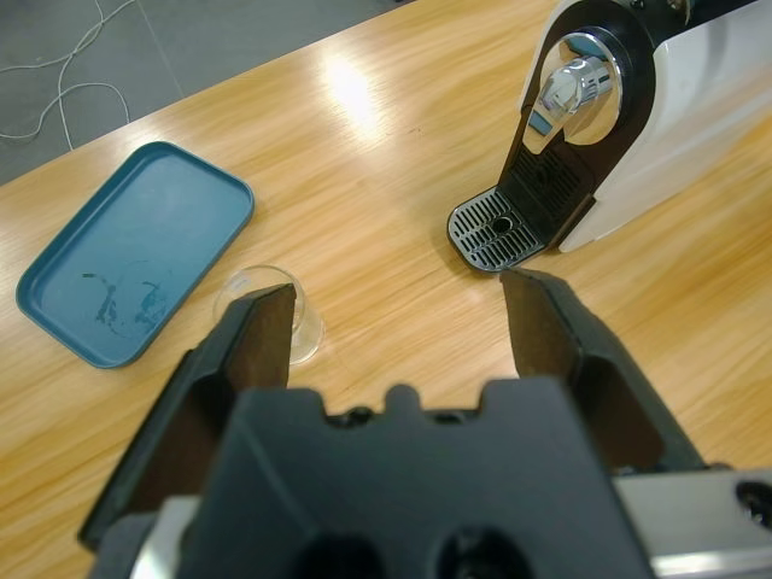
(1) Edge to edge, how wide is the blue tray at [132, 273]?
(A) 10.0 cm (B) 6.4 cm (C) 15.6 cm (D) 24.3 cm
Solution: D
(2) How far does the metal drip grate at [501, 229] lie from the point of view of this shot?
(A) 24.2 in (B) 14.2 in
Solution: B
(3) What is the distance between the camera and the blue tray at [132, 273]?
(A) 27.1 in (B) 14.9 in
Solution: B
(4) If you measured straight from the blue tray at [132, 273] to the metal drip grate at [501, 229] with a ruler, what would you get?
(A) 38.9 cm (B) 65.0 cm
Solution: A
